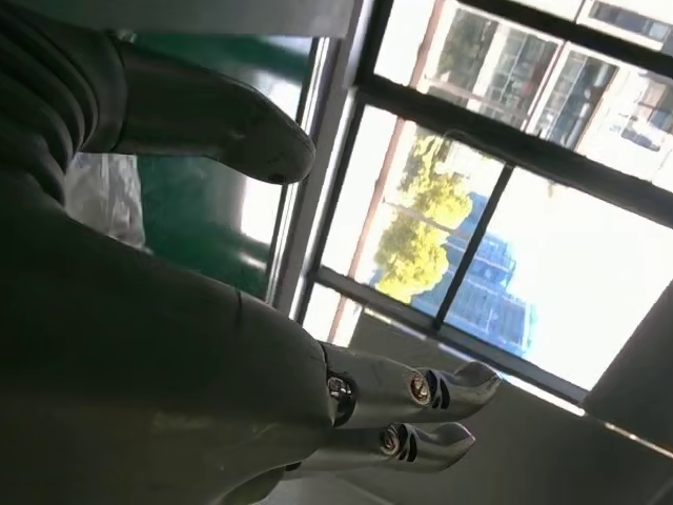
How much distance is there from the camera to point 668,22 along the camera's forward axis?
1858mm

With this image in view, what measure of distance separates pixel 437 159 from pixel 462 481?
2.184 meters

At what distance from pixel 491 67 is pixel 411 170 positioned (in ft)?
2.263

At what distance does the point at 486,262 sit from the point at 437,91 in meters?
1.007

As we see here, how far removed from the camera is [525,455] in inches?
107.87

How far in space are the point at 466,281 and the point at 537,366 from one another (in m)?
0.700

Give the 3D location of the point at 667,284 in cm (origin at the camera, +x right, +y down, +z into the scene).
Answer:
(157.4, 15.3, 201.2)

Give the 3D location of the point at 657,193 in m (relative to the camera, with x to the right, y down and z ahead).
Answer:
(1.539, -0.286, 2.035)

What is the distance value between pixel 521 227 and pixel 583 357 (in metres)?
0.875

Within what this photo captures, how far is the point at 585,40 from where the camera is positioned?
2.023m

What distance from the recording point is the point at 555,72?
2.129 metres

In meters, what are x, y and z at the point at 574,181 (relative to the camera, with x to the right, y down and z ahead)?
(1.204, -0.360, 2.192)

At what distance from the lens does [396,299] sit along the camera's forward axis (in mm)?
2965

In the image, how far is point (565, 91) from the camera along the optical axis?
7.005 feet

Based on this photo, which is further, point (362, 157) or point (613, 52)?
point (362, 157)

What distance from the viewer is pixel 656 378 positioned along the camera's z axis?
7.182ft

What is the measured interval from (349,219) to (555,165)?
1.248 m

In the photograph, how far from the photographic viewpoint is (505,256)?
2537mm

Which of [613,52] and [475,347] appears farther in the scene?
[475,347]

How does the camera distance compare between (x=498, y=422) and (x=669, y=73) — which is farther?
(x=498, y=422)

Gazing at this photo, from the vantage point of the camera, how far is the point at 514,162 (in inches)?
90.61
